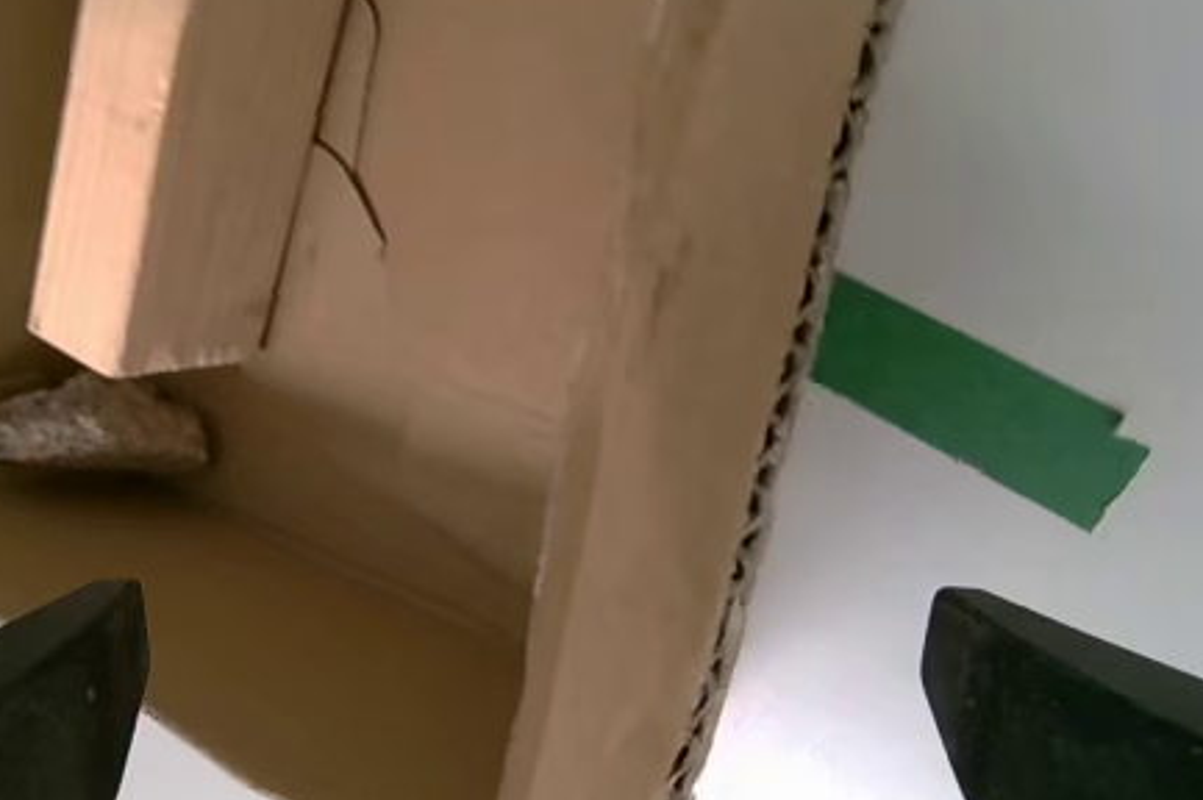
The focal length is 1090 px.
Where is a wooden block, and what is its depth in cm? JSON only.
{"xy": [212, 4], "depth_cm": 26.2}
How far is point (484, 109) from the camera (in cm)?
28.7
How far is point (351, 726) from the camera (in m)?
0.25
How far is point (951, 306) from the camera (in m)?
0.24
